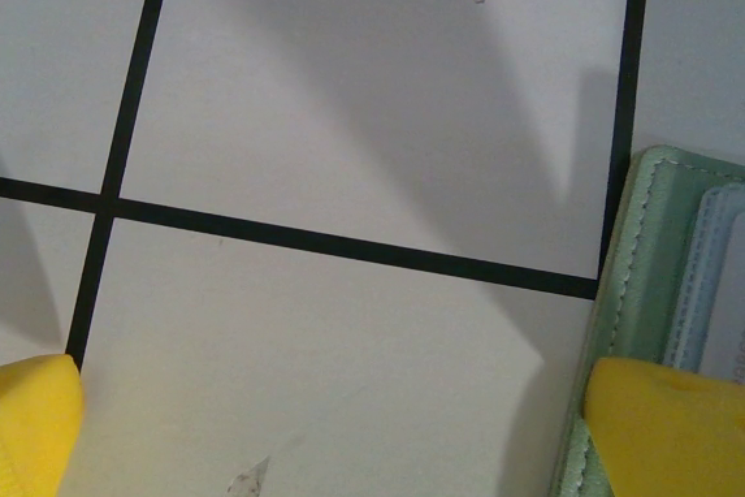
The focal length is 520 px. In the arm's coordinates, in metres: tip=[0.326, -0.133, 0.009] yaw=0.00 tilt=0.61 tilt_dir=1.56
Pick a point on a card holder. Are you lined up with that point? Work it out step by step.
Card holder: pixel (668, 180)
Spot straight below the gripper: (333, 377)
Offset right in the image: about 0.066 m
Offset up in the image: about 0.038 m
Image right, in the arm's axes = (cos(yaw), sin(yaw)) = (cos(0.00), sin(0.00)) = (1.000, 0.000)
Image up, in the arm's axes = (-sin(yaw), cos(yaw)) = (0.000, 1.000)
Move = offset right * image right + offset up * image up = 0.066 * (1.000, 0.000) + 0.038 * (0.000, 1.000) = (0.066, 0.038) m
Target = tip + move = (0.326, -0.133) + (0.066, 0.038) = (0.392, -0.095) m
Distance to move = sqrt(0.066^2 + 0.038^2) = 0.076 m
Lined up (within 0.02 m)? 0.076 >= 0.02, so no
